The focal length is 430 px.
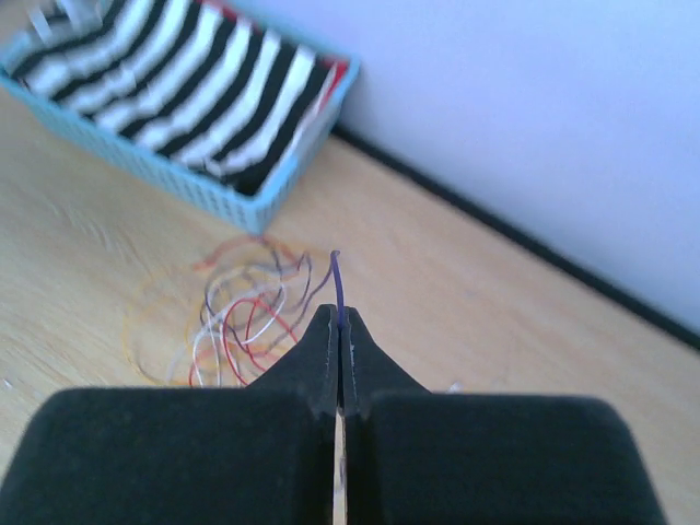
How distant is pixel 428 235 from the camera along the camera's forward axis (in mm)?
467

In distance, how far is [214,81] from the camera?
1.432ft

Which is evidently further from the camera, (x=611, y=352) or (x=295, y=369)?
(x=611, y=352)

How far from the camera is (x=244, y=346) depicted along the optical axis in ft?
1.316

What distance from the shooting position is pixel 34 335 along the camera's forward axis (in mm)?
381

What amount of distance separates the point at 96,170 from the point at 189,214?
0.114 metres

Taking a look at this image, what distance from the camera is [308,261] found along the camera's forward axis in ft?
1.443

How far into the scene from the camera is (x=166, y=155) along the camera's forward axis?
0.380 m

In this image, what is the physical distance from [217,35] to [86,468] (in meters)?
0.493

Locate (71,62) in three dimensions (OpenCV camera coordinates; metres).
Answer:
(-0.270, -0.192, 0.405)

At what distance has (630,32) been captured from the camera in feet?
0.956

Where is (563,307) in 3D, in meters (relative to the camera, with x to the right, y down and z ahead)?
(0.224, 0.047, 0.454)

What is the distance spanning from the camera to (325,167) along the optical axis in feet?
1.587

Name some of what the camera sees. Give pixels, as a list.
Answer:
- thin dark strand (338,279)

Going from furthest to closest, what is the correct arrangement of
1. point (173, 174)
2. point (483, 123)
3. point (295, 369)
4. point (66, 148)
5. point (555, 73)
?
1. point (66, 148)
2. point (483, 123)
3. point (173, 174)
4. point (555, 73)
5. point (295, 369)

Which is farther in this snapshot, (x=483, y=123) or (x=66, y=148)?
(x=66, y=148)

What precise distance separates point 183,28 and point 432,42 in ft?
0.848

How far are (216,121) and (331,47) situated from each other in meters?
0.141
